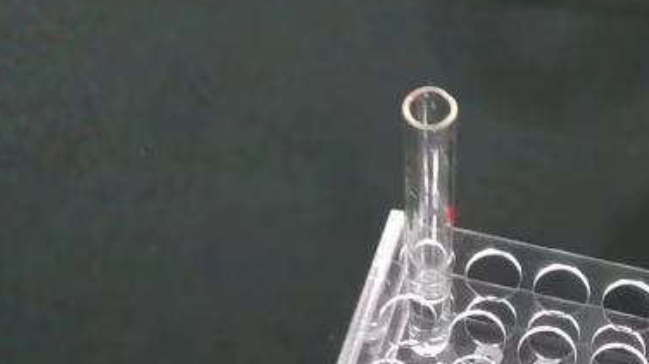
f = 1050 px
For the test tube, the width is 1.5 centimeters.
